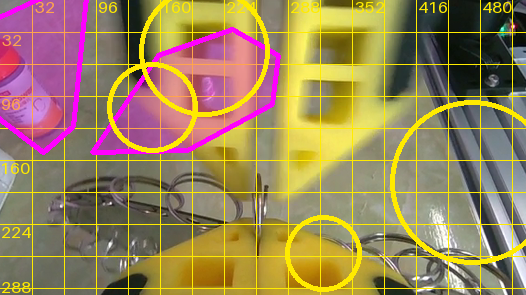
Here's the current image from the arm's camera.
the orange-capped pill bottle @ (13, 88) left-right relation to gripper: Left.
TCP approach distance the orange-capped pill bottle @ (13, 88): 25.2 centimetres.
